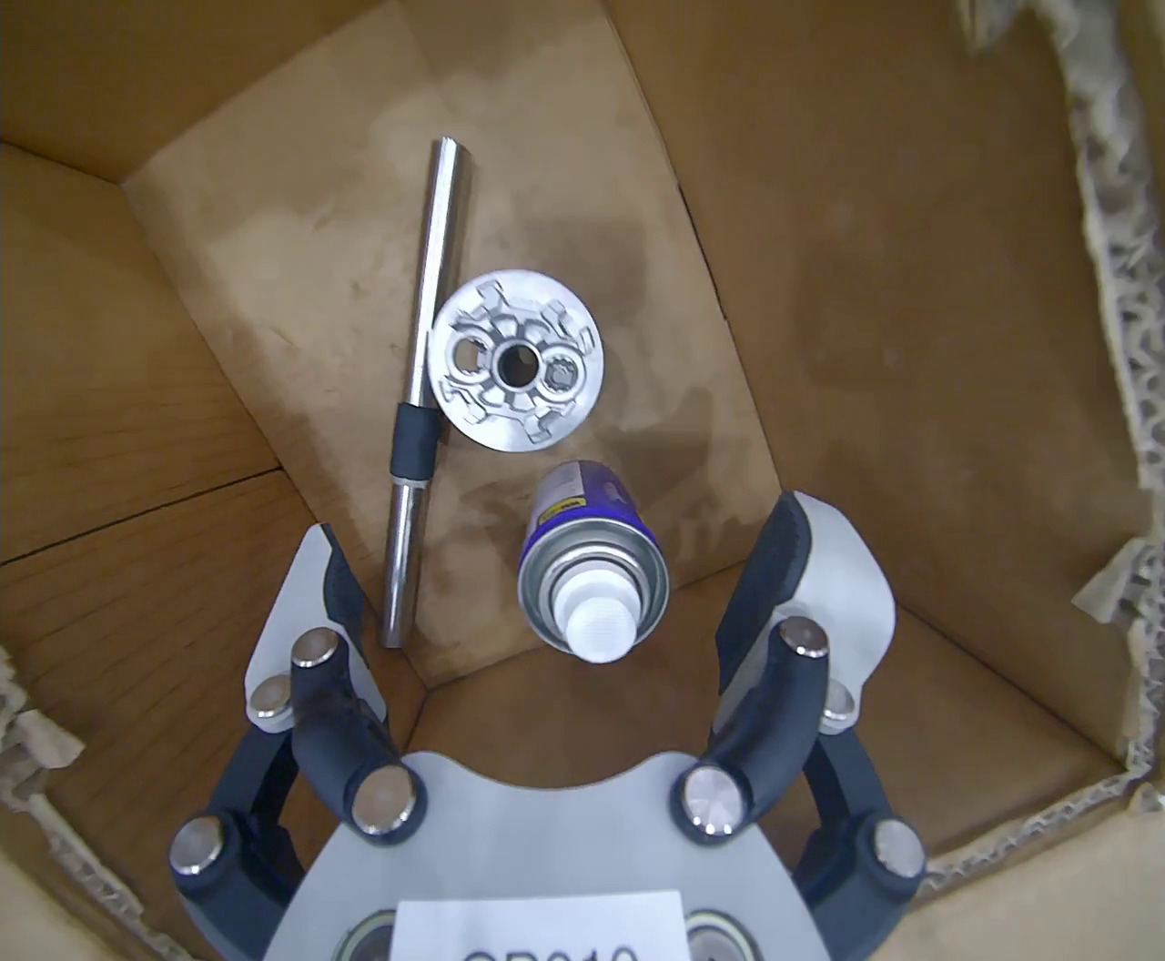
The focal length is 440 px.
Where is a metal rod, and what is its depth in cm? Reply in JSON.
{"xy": [450, 158], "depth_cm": 17.0}
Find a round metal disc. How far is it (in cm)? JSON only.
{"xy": [515, 348], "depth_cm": 15.4}
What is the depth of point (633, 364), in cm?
20.5
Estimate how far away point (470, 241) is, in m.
0.189
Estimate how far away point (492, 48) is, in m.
0.166
